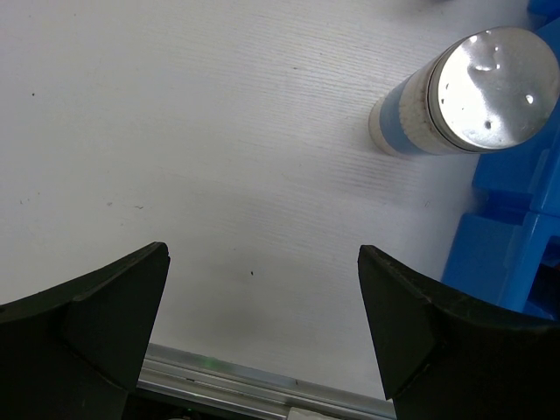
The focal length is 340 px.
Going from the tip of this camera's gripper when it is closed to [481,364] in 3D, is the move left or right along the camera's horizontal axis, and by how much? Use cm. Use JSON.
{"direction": "right", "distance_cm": 4.2}

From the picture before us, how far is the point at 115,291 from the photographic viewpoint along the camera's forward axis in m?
0.10

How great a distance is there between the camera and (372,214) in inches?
12.67

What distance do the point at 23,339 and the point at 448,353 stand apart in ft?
0.28

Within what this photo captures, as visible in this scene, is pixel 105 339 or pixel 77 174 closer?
pixel 105 339

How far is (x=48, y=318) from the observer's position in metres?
0.07

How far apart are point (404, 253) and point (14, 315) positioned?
31.1cm

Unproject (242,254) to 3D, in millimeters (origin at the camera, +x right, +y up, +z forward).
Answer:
(-30, -40, 335)

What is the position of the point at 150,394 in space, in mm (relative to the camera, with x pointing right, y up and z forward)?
(-131, -191, 360)

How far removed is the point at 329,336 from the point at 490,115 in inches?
9.90

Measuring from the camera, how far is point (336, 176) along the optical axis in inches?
12.56

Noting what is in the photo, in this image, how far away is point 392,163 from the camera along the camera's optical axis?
31.4 centimetres

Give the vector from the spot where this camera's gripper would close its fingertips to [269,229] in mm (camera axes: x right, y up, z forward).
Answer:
(1, 1, 180)

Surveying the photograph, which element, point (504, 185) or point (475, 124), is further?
point (504, 185)

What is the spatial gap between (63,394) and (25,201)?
0.33 metres

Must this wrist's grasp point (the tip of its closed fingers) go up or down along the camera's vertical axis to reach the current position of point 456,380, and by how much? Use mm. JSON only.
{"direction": "down", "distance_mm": 17}

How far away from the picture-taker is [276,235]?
0.33 metres

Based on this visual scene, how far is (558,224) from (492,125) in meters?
0.09

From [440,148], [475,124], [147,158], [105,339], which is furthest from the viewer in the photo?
[147,158]

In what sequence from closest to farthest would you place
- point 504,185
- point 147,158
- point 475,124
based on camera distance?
point 475,124 < point 504,185 < point 147,158

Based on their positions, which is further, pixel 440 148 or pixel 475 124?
pixel 440 148

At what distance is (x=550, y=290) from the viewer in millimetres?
258

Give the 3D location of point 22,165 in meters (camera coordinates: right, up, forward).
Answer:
(-0.248, 0.047, 0.335)

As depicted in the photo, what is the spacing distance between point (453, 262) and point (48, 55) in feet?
1.38

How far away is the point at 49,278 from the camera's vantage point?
351mm

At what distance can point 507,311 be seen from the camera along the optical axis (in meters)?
0.07

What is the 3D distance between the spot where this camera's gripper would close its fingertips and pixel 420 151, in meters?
0.14
